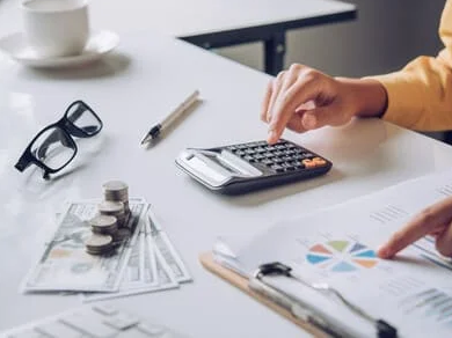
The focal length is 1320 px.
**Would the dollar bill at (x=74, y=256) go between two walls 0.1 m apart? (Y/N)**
Y

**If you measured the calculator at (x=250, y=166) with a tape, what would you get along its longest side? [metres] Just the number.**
0.15

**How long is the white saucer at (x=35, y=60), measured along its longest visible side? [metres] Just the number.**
0.15

